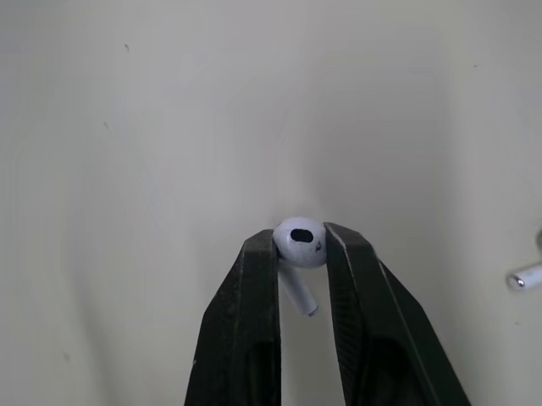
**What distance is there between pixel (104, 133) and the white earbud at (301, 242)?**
approx. 0.079m

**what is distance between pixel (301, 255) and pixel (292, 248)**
approx. 0.003m

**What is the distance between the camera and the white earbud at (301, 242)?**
approx. 0.093m

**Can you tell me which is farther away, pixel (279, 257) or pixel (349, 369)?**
pixel (279, 257)

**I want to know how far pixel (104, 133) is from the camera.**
approx. 0.115m

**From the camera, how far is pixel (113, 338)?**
approx. 0.126m

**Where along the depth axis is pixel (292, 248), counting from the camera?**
approx. 0.093m

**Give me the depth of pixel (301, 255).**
approx. 0.092m

